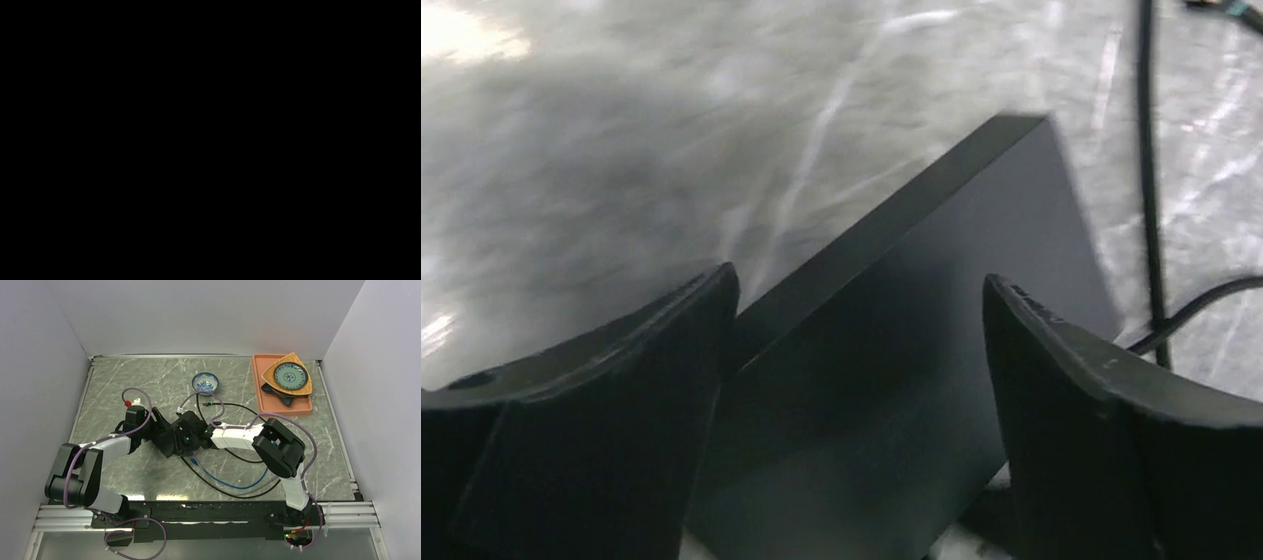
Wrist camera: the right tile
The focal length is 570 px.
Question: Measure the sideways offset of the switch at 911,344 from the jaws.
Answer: Right by 0.015 m

